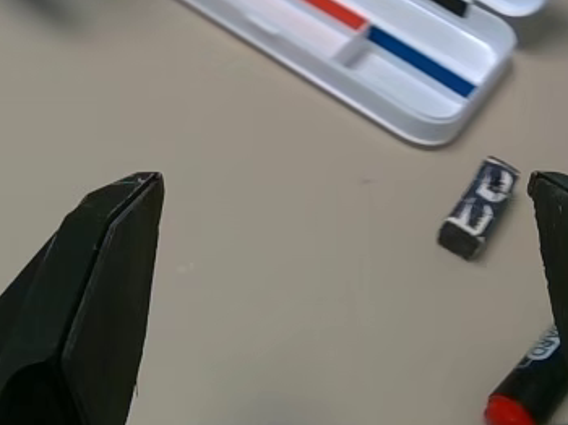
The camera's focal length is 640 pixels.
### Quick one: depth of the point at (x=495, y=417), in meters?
0.207

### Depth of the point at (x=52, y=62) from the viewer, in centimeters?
27.5

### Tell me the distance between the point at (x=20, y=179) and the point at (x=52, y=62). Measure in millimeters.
62

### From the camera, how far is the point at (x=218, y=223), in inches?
9.6

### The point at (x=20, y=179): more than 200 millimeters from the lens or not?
yes

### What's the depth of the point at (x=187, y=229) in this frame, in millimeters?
242

